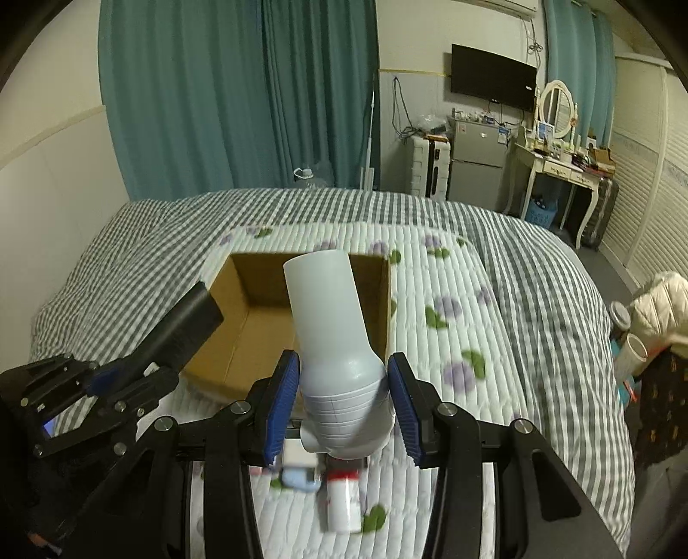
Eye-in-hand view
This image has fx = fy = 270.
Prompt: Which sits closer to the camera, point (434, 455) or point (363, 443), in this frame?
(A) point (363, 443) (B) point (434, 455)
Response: B

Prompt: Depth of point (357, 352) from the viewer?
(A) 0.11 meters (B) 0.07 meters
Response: A

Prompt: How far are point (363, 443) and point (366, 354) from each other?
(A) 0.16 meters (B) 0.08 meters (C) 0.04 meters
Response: C

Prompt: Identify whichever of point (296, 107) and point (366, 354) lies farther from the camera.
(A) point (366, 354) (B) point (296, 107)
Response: B

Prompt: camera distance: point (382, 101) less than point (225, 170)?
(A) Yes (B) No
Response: B

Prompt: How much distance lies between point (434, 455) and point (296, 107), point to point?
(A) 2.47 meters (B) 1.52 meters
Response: A

